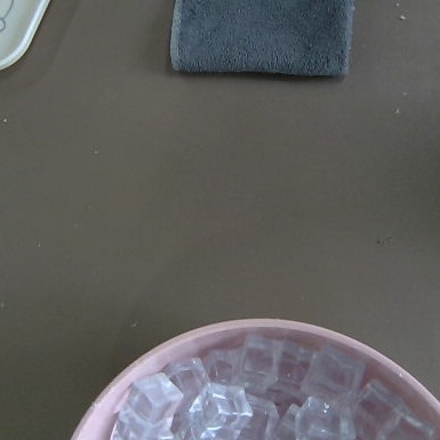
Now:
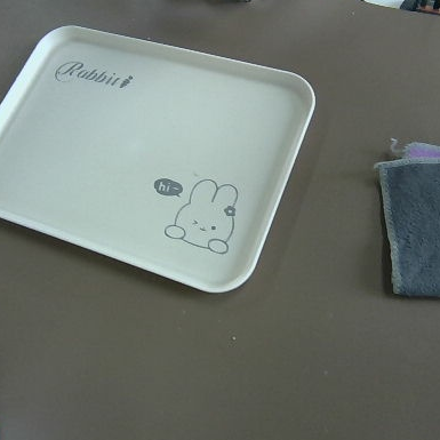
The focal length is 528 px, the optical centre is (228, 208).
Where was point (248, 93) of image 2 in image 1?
out of view
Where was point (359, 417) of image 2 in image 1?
[125, 196]
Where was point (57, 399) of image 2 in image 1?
out of view
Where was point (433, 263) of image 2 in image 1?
[215, 34]
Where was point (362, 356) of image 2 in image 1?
[135, 136]
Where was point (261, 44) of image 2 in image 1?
out of view
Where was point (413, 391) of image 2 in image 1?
[182, 169]
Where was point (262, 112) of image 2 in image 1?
out of view
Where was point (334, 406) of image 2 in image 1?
[101, 186]
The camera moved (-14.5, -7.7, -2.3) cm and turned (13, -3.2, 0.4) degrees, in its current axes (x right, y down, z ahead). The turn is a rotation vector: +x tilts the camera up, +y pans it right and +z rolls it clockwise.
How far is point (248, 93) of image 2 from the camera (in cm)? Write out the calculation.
In image 1: out of view, so can't triangulate
Depth by eye ≈ 50.7 cm
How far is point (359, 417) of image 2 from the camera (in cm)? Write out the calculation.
In image 1: (125, 196)
Lens distortion: small
Without the rotation = (125, 196) rotated by (-13, 3.2, -0.4) degrees = (154, 318)
Disparity in x = 154 − 359 = -205 px
Pixels from centre = 154 − 228 = -74 px
Depth = (focal length × move right − pixels from centre × move ahead) / disparity = (528 × (-14.5) − (-74) × (-2.3)) / (-205) = (-7656 − 170.2) / (-205) = -7826.2 / (-205) = 38.2 cm
